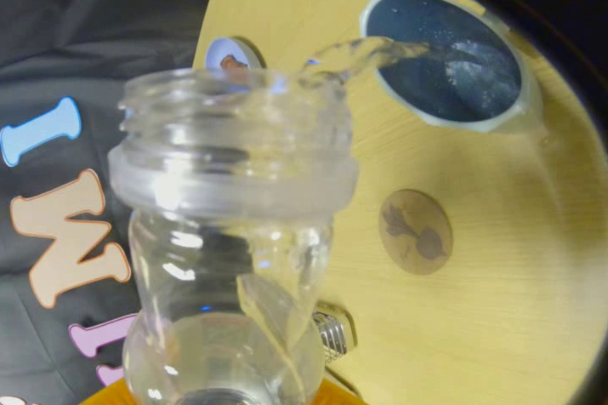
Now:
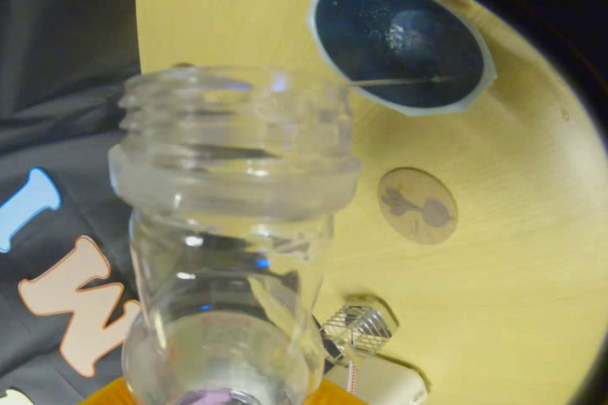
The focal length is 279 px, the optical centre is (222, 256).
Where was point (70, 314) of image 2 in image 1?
[51, 240]
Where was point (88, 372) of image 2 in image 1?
[49, 303]
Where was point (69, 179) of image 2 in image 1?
[94, 114]
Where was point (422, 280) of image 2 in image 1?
[392, 305]
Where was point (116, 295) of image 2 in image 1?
[101, 234]
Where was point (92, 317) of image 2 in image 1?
[71, 249]
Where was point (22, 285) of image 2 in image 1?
[15, 201]
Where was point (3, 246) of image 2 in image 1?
[11, 160]
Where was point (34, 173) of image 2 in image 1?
[65, 101]
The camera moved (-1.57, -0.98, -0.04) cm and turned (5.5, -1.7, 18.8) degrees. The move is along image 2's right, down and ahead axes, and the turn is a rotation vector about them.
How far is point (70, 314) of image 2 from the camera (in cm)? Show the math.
In image 1: (51, 240)
Lens distortion: too large to triangulate
Depth ~ 70.4 cm
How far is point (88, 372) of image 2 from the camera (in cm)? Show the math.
In image 1: (49, 303)
Lens distortion: too large to triangulate
Depth ~ 69.9 cm
